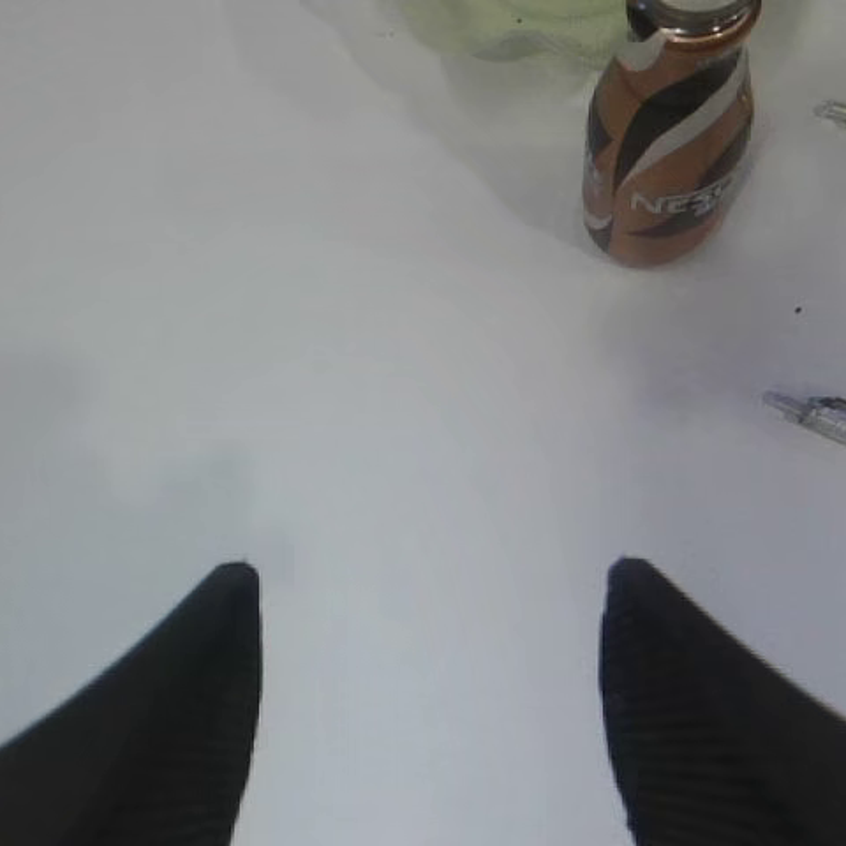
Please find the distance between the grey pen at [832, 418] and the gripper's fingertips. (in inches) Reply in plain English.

roughly 10.6 inches

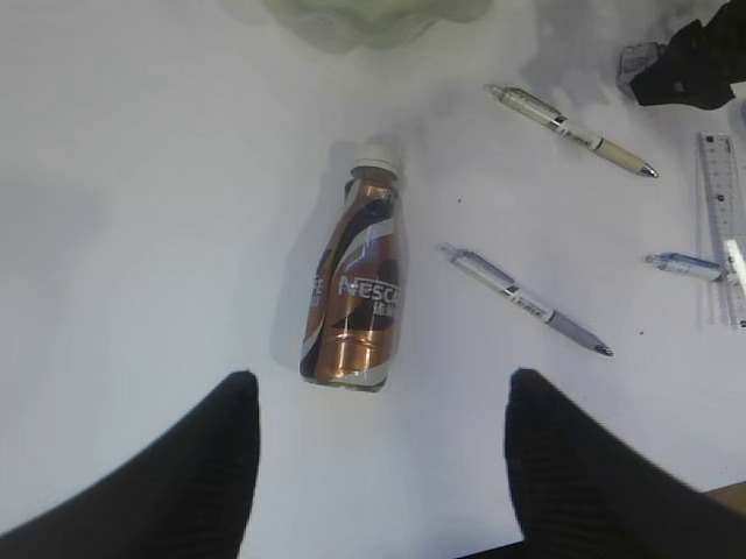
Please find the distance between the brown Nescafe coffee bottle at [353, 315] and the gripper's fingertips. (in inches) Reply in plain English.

roughly 9.2 inches

